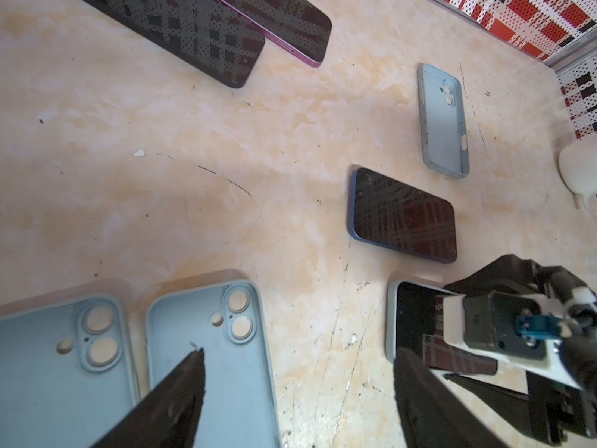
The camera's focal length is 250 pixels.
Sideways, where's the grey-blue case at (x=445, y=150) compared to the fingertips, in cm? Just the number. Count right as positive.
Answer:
20
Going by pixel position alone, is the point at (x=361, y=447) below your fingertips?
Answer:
yes
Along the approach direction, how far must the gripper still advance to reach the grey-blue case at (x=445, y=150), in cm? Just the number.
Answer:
27
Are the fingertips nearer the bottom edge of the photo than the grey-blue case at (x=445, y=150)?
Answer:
yes
